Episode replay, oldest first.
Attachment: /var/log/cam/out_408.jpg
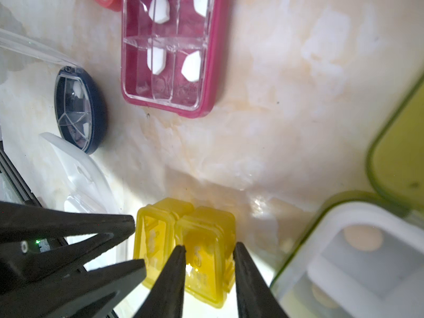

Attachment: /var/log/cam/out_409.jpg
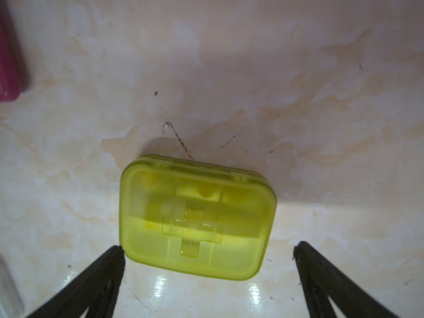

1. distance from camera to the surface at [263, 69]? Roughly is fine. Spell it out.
one hundred nine millimetres
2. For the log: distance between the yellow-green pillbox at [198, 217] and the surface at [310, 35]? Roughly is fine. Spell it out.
one hundred twenty-three millimetres
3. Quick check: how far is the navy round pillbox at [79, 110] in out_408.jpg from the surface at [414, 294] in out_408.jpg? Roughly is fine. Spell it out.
two hundred twenty-nine millimetres
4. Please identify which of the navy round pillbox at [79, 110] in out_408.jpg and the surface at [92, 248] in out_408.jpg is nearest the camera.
the surface at [92, 248] in out_408.jpg
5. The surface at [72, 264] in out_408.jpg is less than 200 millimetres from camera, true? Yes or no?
yes
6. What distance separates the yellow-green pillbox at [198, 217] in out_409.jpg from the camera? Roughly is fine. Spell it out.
one hundred fifteen millimetres
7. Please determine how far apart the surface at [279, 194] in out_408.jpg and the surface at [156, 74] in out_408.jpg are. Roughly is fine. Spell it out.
ninety-six millimetres
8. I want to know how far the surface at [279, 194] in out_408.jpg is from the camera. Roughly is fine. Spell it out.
ninety millimetres
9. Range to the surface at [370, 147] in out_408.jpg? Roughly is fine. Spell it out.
sixty-nine millimetres
